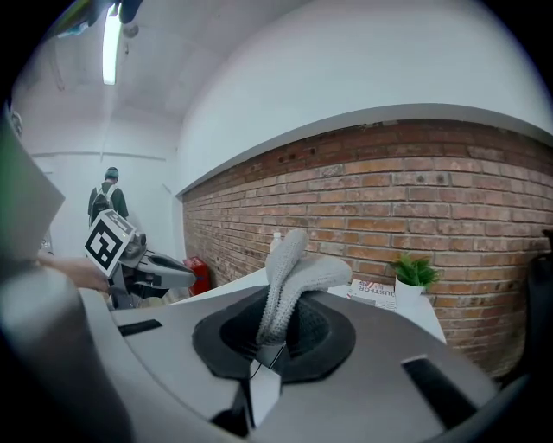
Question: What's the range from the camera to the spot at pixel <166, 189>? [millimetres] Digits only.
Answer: 1978

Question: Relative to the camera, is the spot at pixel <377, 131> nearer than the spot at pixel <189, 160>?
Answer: Yes.

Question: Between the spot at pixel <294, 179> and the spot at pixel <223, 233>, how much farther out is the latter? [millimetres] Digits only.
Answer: 483

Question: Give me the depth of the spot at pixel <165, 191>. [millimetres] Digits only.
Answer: 1970

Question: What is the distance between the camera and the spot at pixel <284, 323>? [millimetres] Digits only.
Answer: 70

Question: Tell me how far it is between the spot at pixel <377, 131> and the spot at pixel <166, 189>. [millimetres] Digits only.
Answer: 2973

